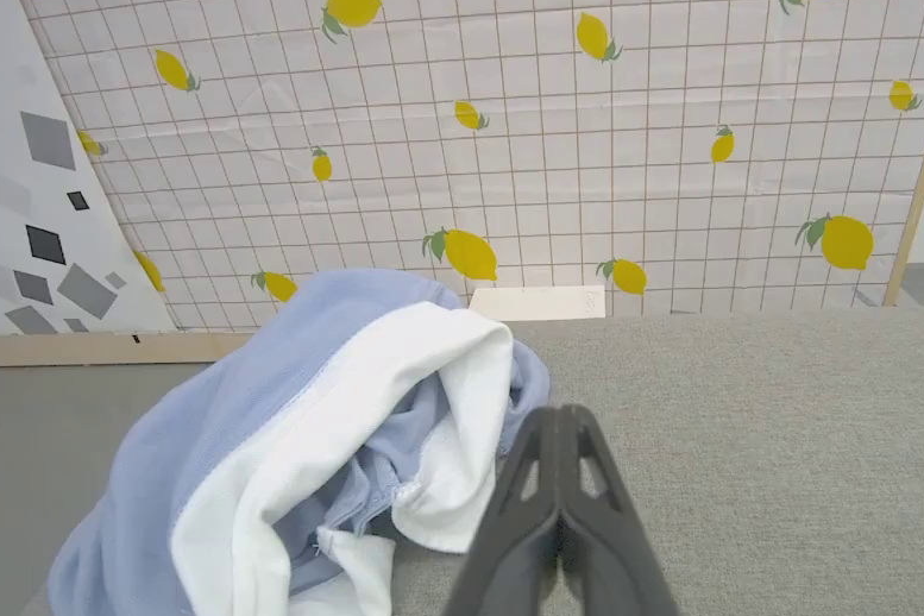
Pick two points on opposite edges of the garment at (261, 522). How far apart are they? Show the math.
Physical size ≈ 13.3 cm
Edges: (125, 437), (389, 603)
Size in the image = √((389 − 125)² + (603 − 437)²) = 312 px
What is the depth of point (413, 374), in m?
0.248
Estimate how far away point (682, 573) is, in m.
0.245
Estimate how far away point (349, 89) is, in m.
0.769
